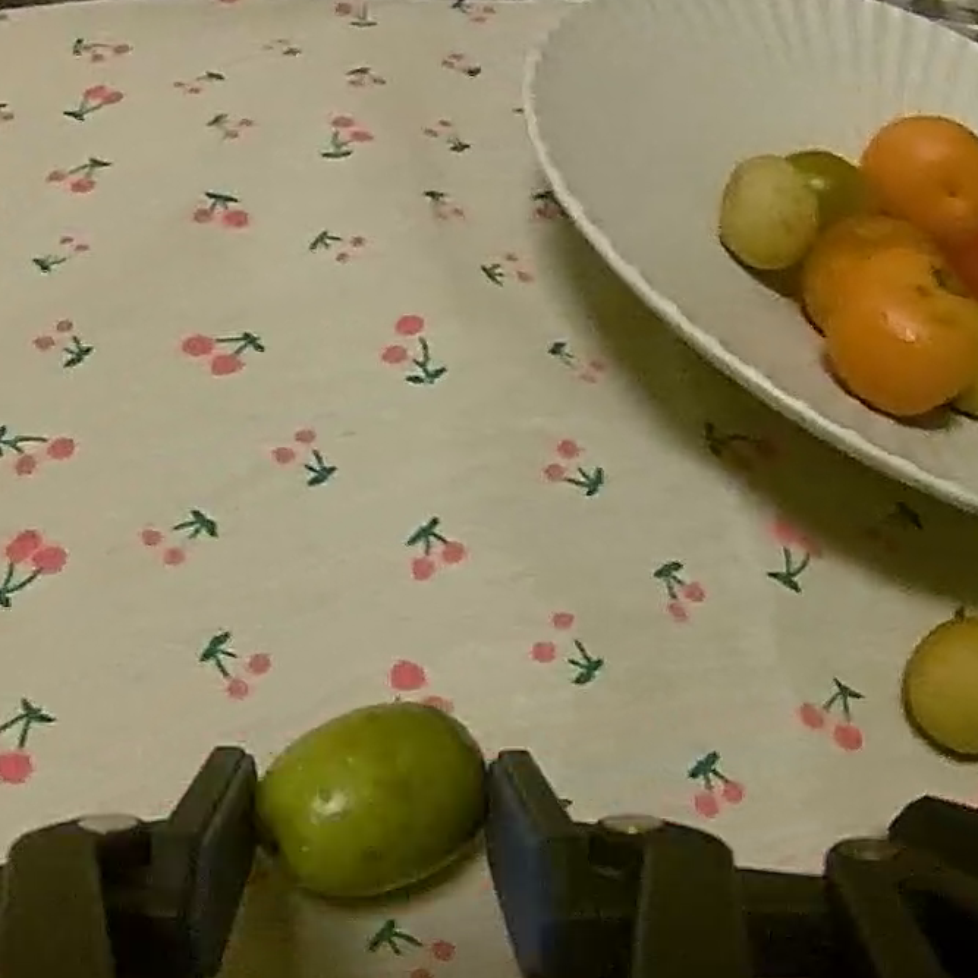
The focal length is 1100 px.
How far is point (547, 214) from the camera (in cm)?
27.3
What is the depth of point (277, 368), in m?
0.234
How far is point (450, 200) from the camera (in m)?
0.268
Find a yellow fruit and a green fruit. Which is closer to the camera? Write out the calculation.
Yellow fruit: at (969, 685), depth: about 18.1 cm
Green fruit: at (371, 801), depth: about 14.4 cm
Compare the depths: 14.4 < 18.1
Closer to the camera: green fruit
